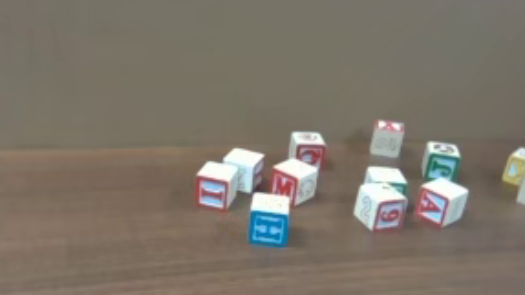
From the camera's view, compared with the blue-printed cube near <269, 222>, is the red-printed cube near <377, 209> right or left?
right
Is the mostly plain white cube near <443, 202> too broad to fit between fingers with a 2 centimeters opening? Reply YES or NO.
YES
In this photo, with respect to the mostly plain white cube near <443, 202>, does the blue-printed cube near <269, 222> appear left or right?
left
